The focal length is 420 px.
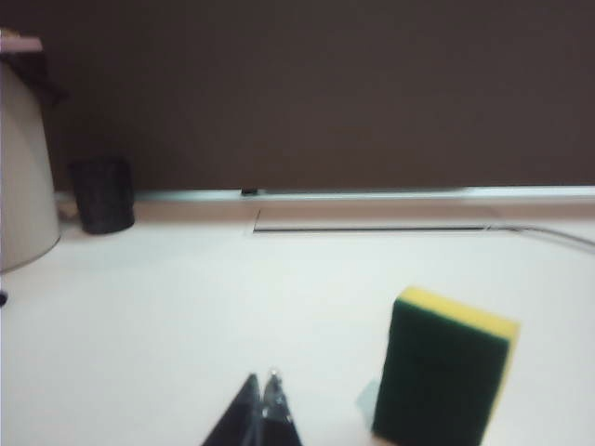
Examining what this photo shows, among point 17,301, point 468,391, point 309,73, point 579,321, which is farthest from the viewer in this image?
point 309,73

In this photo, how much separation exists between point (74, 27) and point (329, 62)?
377 mm

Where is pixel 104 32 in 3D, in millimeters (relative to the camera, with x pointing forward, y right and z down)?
(621, -293, -282)

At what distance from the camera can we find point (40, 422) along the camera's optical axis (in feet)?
1.026

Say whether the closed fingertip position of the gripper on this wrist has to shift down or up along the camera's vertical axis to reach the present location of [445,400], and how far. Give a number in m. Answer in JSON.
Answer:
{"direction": "down", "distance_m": 0.025}

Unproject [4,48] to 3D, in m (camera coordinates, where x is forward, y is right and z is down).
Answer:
(0.444, -0.318, -0.187)

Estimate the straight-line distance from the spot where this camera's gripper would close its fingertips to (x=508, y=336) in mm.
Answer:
138

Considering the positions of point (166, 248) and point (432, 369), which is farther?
point (166, 248)

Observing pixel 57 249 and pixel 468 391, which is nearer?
pixel 468 391

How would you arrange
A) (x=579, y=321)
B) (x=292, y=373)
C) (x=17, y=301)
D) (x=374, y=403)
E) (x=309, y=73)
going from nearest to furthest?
(x=374, y=403) → (x=292, y=373) → (x=579, y=321) → (x=17, y=301) → (x=309, y=73)

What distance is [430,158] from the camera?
2.318 feet

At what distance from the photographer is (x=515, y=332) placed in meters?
0.244

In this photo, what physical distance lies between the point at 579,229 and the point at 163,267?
0.583 metres

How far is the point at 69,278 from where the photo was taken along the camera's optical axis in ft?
1.662

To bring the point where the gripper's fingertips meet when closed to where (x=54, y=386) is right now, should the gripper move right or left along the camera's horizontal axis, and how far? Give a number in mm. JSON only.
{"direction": "left", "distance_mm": 185}

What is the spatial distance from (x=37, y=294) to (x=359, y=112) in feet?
1.657

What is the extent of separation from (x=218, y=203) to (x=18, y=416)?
18.11 inches

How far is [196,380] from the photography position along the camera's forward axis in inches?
13.80

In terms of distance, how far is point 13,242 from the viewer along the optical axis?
0.521 m

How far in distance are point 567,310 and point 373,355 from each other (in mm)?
218

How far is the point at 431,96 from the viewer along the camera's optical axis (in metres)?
0.657

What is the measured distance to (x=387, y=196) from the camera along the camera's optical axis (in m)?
0.749

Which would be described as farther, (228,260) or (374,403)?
(228,260)

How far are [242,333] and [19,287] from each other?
28.5cm

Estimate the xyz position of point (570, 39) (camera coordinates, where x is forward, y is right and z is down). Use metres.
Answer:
(0.614, 0.389, -0.271)

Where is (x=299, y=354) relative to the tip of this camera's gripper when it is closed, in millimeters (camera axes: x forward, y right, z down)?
(160, 15, 32)

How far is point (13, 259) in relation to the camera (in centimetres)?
52.6
